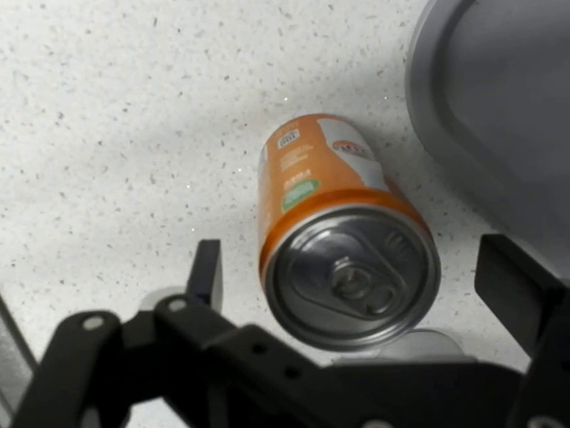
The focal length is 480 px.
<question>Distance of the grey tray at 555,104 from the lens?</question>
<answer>23.1cm</answer>
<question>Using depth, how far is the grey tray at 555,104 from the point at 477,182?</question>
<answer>5.2cm</answer>
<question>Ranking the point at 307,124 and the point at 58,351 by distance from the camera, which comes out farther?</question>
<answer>The point at 307,124</answer>
